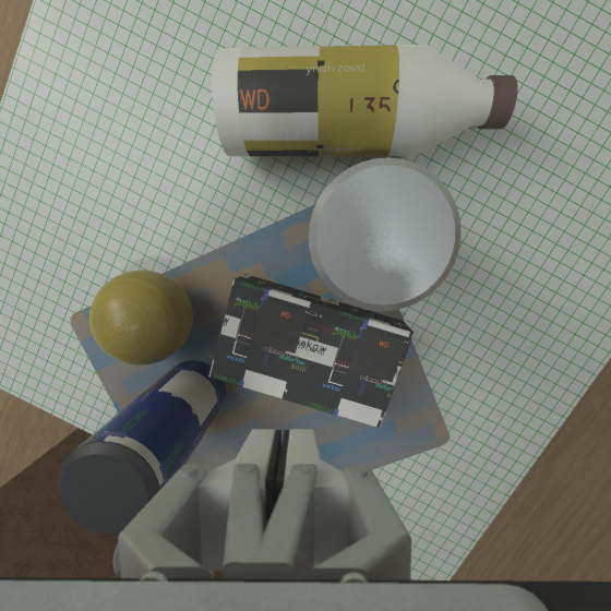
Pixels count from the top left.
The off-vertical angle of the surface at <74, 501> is 90°.
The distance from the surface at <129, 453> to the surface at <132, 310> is 92 mm.
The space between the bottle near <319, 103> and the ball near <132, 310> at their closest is 95 mm.
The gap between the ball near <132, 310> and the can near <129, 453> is 12 mm.
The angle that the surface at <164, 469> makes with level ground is 90°.
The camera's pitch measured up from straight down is 11°.
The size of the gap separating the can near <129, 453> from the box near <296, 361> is 9 mm.
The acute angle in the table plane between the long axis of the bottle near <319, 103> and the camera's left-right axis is 1°.
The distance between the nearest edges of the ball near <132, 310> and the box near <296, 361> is 23 mm.
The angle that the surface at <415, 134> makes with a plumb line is 40°.
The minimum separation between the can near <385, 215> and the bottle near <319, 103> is 16 mm.
